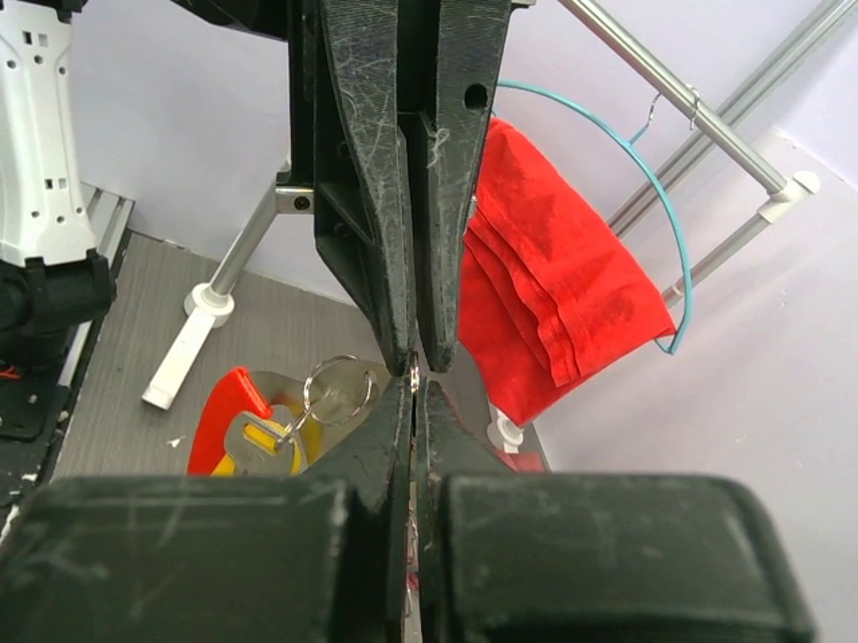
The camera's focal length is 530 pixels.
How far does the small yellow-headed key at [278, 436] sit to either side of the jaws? left by 3.9cm
